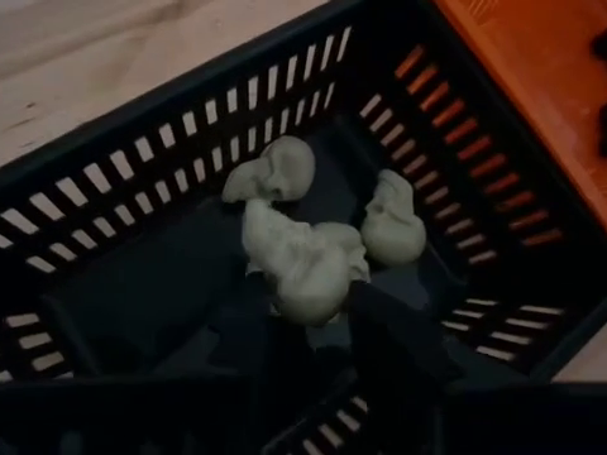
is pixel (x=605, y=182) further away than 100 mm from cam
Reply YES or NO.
YES

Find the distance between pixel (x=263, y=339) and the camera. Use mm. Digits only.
71

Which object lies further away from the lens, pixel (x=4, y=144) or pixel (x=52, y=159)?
pixel (x=4, y=144)

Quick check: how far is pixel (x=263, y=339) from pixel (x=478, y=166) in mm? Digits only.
97

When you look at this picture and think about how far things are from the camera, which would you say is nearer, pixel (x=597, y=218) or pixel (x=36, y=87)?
pixel (x=597, y=218)

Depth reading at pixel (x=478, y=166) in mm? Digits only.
133

